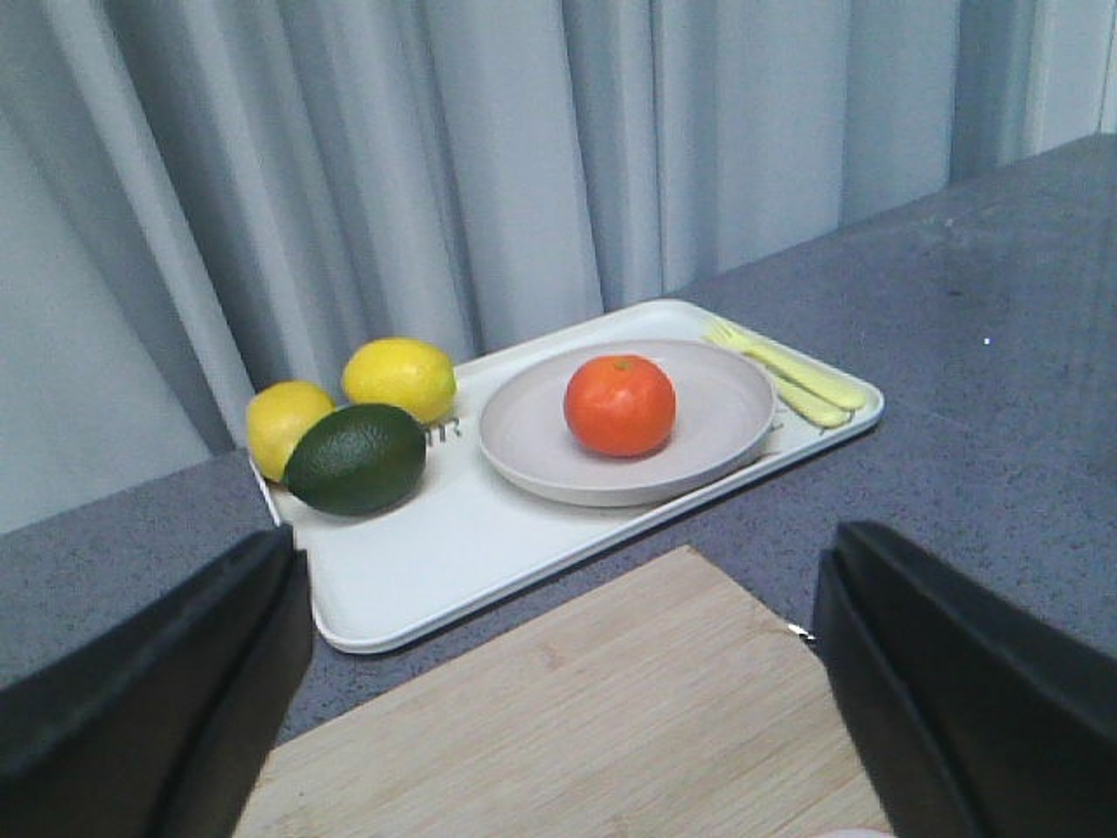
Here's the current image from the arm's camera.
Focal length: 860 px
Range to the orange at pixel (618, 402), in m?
0.518 meters

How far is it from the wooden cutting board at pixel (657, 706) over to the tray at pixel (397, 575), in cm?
17.6 centimeters

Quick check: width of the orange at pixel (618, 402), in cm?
6.8 centimeters

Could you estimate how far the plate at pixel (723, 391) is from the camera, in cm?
60.3 centimeters

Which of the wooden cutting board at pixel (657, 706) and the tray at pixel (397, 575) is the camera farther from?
the tray

